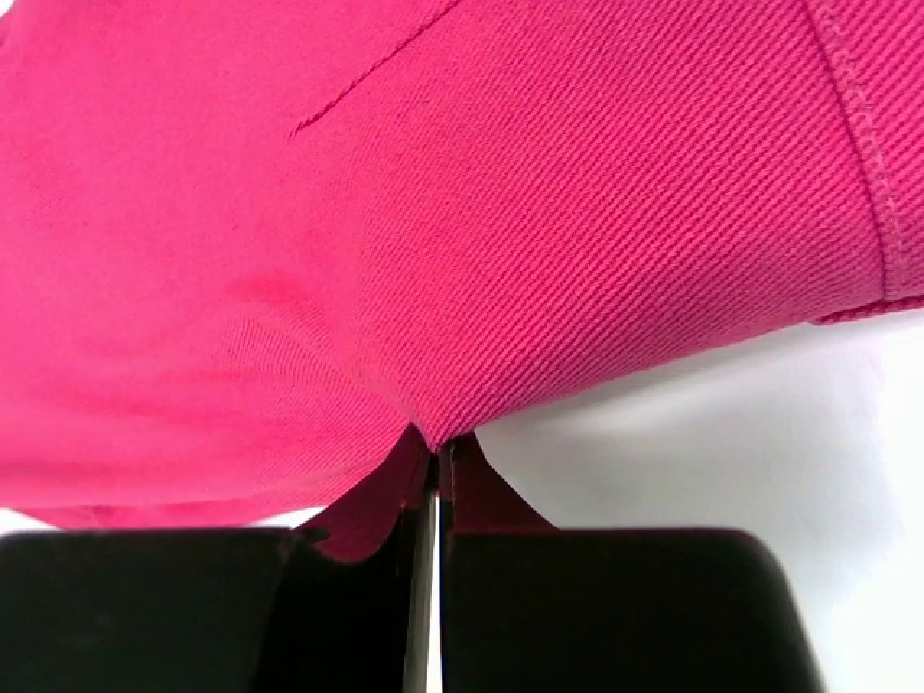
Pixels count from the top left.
**How far to go forward till I'm level with the trousers at <433, 217>?**
2.3 centimeters.

